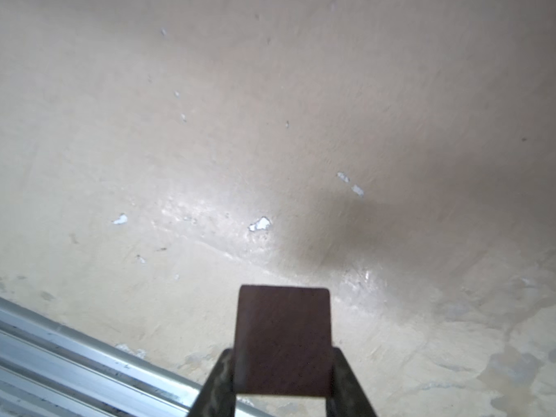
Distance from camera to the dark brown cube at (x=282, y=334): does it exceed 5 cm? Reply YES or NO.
YES

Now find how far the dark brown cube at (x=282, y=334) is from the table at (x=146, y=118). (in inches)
about 4.7 in

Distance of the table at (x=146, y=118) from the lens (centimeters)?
about 14.2 cm

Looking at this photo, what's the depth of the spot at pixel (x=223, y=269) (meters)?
about 0.154 m

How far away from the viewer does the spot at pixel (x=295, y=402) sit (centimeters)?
about 16.7 cm

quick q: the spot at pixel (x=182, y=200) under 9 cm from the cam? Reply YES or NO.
NO

